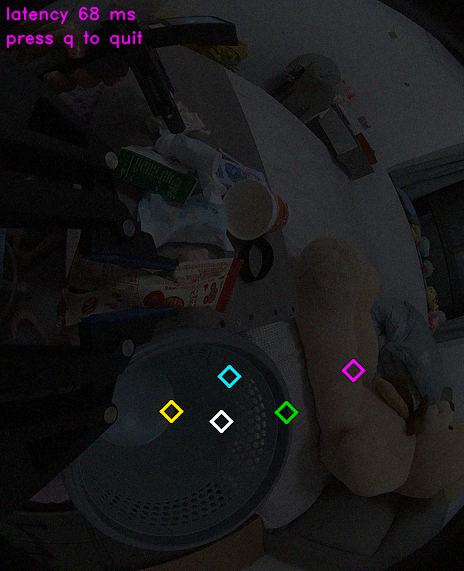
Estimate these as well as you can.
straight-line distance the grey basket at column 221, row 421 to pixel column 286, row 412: 12.3 cm.
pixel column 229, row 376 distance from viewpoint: 27.6 cm.
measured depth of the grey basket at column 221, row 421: 30.5 cm.
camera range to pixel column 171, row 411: 36.3 cm.
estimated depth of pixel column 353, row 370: 44.0 cm.
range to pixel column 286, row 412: 23.4 cm.
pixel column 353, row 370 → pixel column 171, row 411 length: 42.9 cm.
